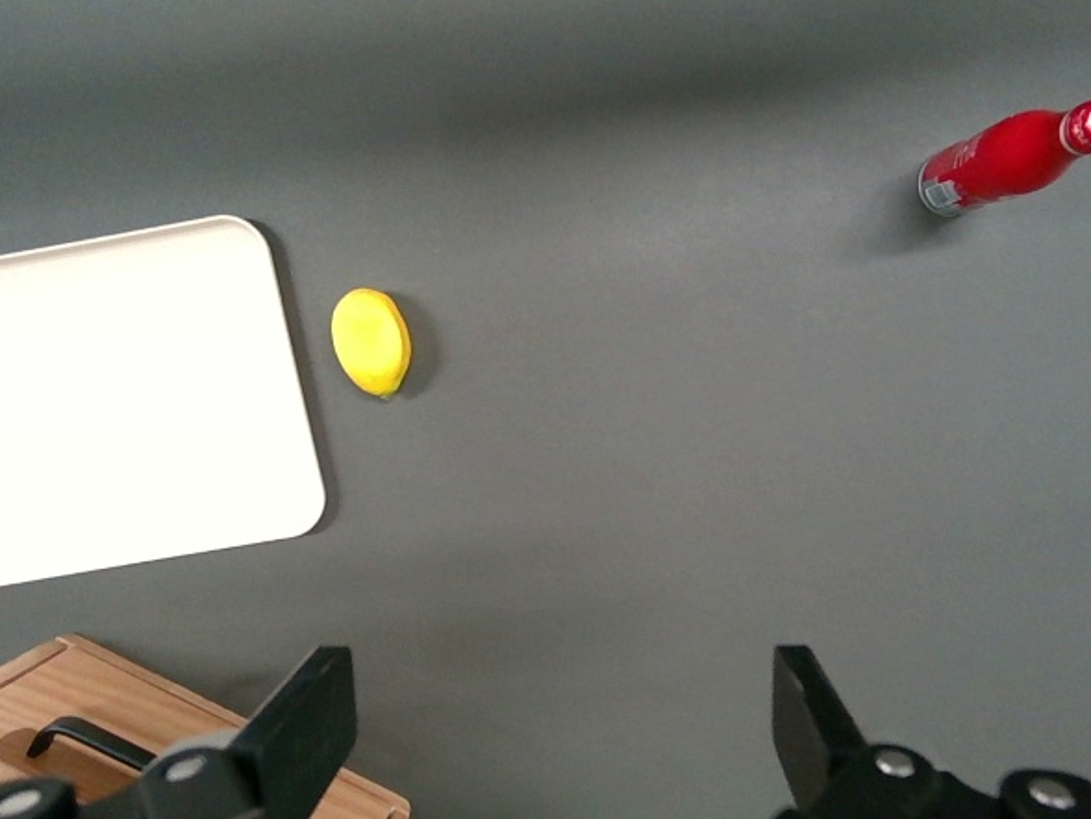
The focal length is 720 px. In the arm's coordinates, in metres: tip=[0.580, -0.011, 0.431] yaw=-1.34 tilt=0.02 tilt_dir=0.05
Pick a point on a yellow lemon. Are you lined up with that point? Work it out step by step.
Yellow lemon: pixel (373, 340)
Spot straight below the gripper: (591, 416)
Error right in the image ≈ -0.167 m
Error up in the image ≈ 0.068 m
Image right, in the arm's axes = (cos(yaw), sin(yaw)) = (cos(-1.34), sin(-1.34)) = (0.229, -0.973)
Image up, in the arm's axes = (-sin(yaw), cos(yaw)) = (0.973, 0.229)
Move = error right × image right + error up × image up = -0.167 × (0.229, -0.973) + 0.068 × (0.973, 0.229) = (0.028, 0.178) m
Goal = tip + move = (0.580, -0.011) + (0.028, 0.178) = (0.608, 0.167) m
Distance to move = √(0.028² + 0.178²) = 0.180 m
Lined up (within 0.02 m)? 0.180 ≥ 0.02, so no
